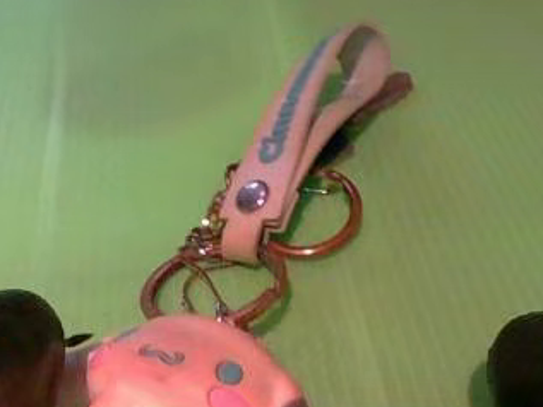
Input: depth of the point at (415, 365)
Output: 4.8 inches
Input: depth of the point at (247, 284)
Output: 5.3 inches
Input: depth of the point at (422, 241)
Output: 5.6 inches
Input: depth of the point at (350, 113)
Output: 6.2 inches
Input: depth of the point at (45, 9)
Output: 8.6 inches
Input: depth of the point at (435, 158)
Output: 6.3 inches
